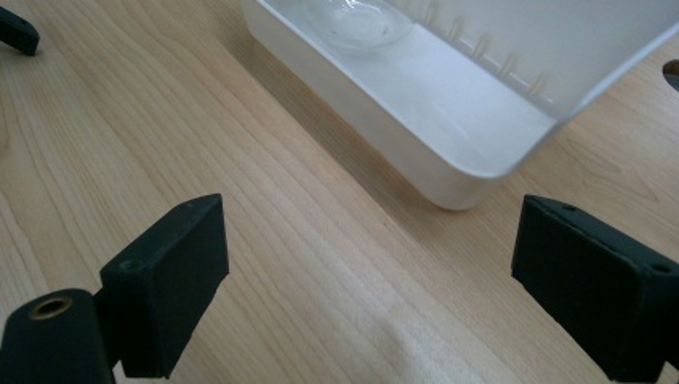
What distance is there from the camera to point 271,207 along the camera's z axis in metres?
0.196

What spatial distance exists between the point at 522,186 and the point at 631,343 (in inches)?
6.31

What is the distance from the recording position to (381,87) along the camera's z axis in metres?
0.243

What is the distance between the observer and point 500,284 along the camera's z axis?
17.9cm

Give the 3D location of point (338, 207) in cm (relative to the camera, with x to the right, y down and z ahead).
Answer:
(0.0, 0.8, 19.7)

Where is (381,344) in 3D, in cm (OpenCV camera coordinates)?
(2.1, 7.1, 16.2)

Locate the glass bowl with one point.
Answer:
[361,20]

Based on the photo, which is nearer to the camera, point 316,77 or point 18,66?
point 316,77

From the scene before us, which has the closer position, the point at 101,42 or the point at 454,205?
the point at 454,205

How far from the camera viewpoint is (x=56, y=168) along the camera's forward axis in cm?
20.2

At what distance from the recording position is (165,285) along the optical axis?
6.6 centimetres

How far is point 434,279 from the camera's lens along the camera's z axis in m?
0.179

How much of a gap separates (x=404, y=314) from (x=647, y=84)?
26.5 centimetres

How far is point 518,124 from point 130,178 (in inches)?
9.72

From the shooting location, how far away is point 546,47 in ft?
0.735

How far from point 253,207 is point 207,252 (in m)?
0.114

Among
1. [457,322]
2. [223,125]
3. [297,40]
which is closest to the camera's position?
[457,322]

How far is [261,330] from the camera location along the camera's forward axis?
16.3cm
